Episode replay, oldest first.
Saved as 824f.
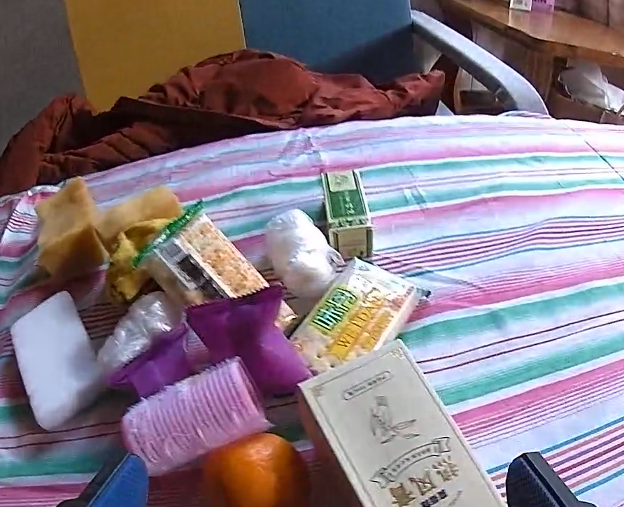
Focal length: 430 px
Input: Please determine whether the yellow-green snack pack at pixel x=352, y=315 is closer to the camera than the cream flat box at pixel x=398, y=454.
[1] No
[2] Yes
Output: [1]
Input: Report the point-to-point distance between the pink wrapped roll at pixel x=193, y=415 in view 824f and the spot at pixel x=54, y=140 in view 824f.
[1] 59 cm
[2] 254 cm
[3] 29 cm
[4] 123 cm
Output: [1]
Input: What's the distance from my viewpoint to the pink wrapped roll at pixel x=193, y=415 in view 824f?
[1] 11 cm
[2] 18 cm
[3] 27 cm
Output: [2]
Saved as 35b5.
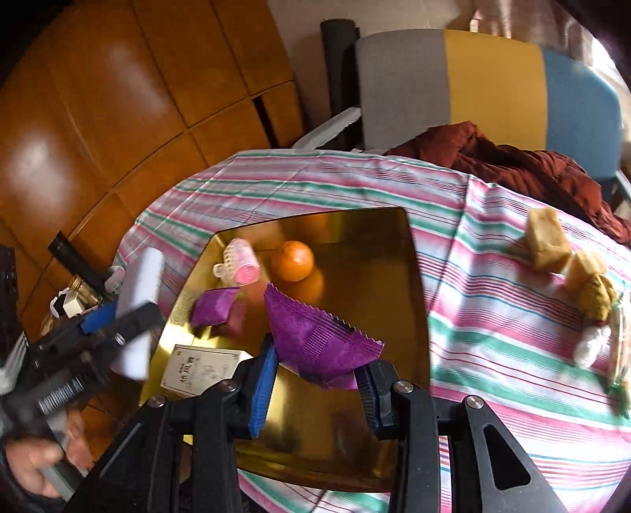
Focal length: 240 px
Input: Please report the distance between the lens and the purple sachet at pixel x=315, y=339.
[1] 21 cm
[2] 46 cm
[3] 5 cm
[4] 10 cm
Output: [4]
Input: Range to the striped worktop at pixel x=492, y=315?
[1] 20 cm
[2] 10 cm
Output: [1]
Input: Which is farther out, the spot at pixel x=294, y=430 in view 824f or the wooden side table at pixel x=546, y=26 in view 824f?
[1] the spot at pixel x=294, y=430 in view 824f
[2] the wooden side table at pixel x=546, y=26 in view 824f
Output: [2]
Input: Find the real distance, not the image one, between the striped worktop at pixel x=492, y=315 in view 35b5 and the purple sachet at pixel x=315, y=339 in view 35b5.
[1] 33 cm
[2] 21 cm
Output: [2]
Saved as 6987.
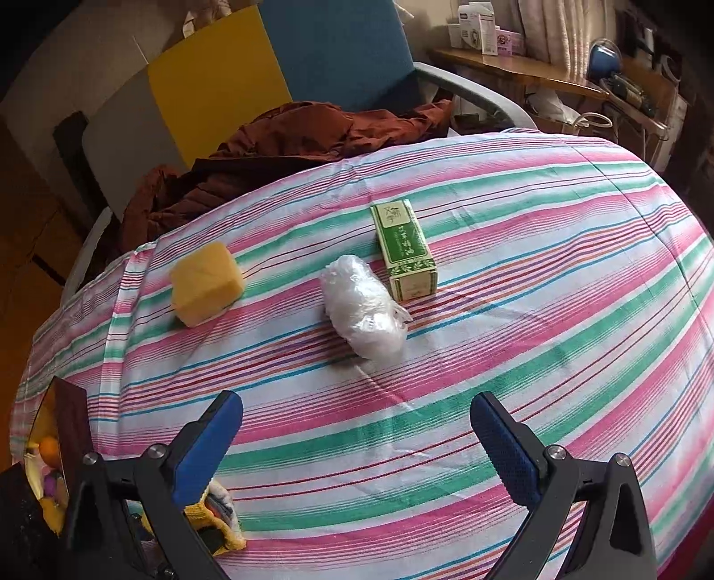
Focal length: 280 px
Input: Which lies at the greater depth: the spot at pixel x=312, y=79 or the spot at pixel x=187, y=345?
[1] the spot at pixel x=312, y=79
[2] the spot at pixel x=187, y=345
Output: [1]
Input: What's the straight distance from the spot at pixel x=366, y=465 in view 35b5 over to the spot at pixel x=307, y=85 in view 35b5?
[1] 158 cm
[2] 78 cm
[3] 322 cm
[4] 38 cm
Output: [1]
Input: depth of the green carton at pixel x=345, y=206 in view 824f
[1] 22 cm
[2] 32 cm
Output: [2]
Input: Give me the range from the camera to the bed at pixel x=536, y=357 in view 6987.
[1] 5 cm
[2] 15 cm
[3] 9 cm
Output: [2]
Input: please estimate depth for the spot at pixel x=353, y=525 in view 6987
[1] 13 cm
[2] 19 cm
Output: [1]
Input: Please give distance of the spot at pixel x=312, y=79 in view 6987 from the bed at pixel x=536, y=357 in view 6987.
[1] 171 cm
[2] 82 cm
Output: [2]
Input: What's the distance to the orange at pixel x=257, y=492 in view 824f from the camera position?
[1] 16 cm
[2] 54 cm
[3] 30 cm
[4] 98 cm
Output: [1]
